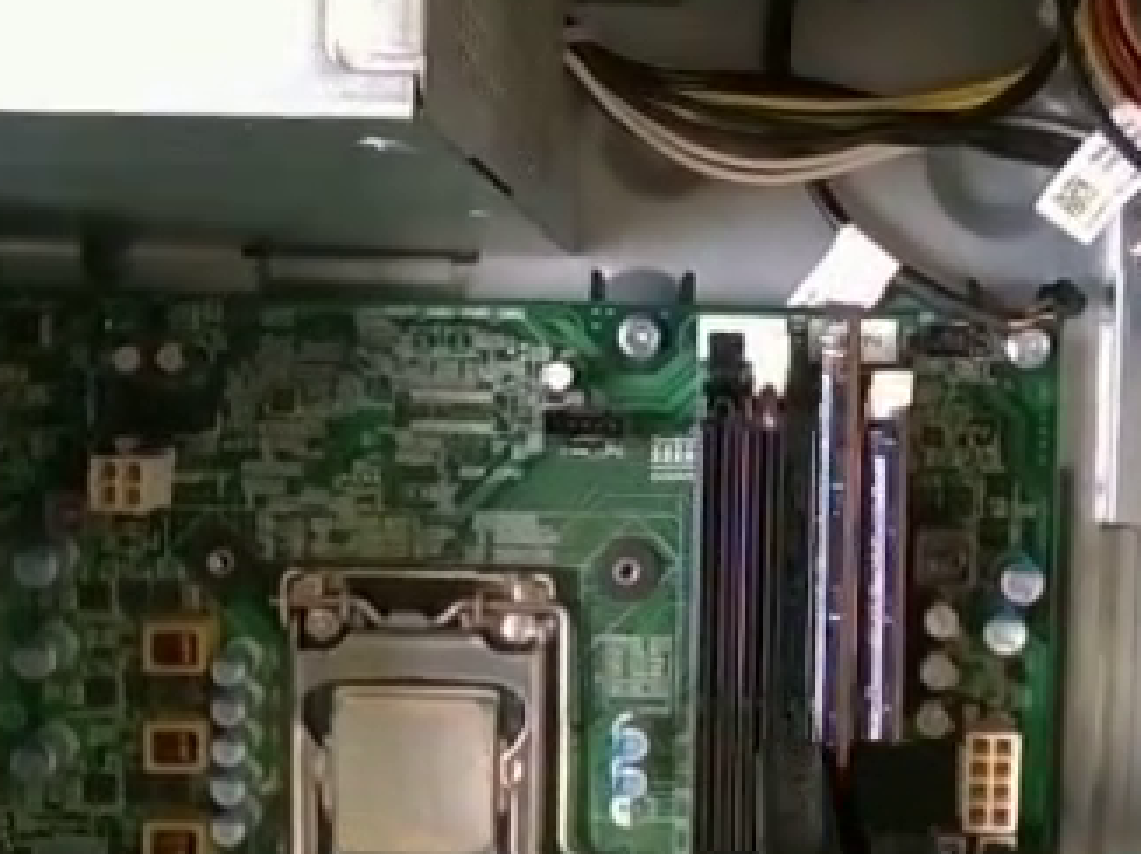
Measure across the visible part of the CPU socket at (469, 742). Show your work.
True size ≈ 5.1 cm
Endpoints: (290, 749), (570, 739)
Size in the image = √((570 - 290)² + (749 - 739)²) = 280 px
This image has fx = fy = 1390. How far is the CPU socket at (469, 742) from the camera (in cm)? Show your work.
Depth = focal length · true size / size in the image = 1390 · 5.1 / 280 = 25.3 cm
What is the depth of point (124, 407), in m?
0.255
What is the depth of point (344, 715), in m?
0.254
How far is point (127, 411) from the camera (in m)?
0.255
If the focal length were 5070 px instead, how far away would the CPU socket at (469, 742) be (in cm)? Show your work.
Depth = focal length · true size / size in the image = 5070 · 5.1 / 280 = 92.3 cm
